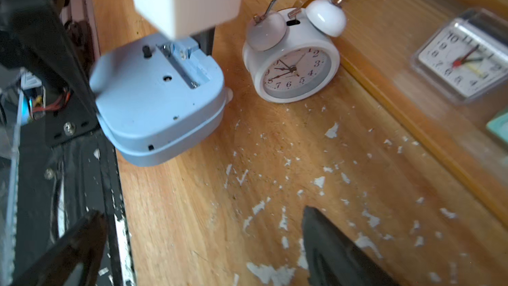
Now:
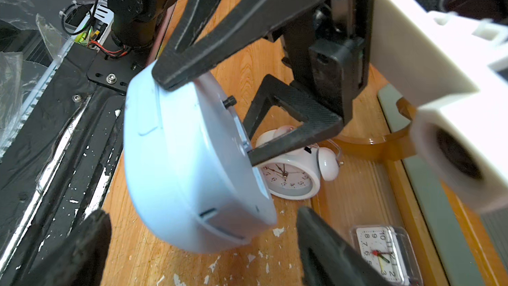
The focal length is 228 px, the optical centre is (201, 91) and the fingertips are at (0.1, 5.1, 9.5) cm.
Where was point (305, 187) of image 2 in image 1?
[325, 64]
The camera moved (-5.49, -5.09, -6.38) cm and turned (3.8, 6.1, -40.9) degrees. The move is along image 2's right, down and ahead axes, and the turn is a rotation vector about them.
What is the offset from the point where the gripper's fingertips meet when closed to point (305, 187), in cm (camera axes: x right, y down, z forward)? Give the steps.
In image 1: (325, 64)
Lens distortion: small, but non-square pixels can throw off triangulation
Estimated depth ≈ 30.0 cm
Right of the camera ≈ 13.6 cm
Down from the camera ≈ 11.8 cm
From the fingertips = (right, down, depth) − fingertips = (13.6, 11.8, 30.0) − (0.1, 5.1, 9.5) = (13.5, 6.7, 20.5) cm
Is that point where the fingertips would close? no
